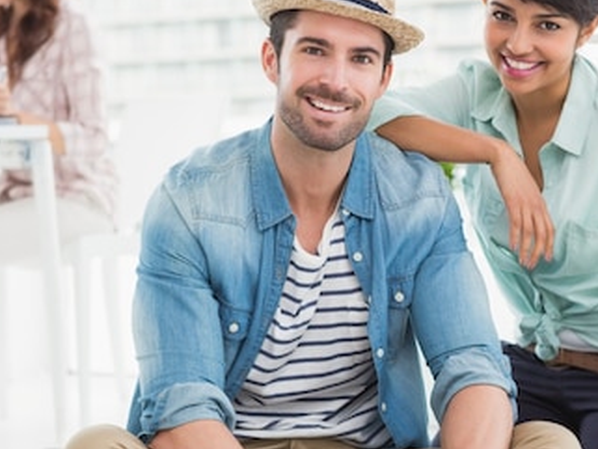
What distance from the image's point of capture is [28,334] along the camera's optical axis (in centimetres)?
499

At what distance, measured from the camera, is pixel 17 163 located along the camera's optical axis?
349cm

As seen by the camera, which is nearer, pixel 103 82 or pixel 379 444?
pixel 379 444

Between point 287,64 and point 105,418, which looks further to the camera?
point 105,418

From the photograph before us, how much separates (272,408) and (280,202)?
0.95ft

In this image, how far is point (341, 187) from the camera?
200 centimetres

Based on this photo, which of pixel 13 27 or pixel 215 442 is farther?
pixel 13 27

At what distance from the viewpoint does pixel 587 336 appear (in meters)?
2.35

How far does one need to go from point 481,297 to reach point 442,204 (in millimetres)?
136

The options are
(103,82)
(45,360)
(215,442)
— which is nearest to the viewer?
(215,442)

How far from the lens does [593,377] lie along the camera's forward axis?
2345mm

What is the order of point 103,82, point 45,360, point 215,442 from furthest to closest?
point 45,360 > point 103,82 > point 215,442

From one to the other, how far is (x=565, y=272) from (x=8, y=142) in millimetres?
1617

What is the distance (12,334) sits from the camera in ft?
16.3

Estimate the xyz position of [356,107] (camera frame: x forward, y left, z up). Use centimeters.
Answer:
(188, -7, 15)

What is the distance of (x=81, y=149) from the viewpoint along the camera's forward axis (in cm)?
370

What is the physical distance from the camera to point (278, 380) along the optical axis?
2.00 m

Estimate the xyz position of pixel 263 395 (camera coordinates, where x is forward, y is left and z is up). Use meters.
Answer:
(2.01, 0.05, -0.23)

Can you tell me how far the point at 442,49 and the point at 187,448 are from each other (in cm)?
264

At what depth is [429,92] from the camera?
242cm

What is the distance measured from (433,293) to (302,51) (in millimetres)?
359

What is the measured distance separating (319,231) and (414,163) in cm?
18

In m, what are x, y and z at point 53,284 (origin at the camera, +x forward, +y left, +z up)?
(3.48, 0.56, -0.14)
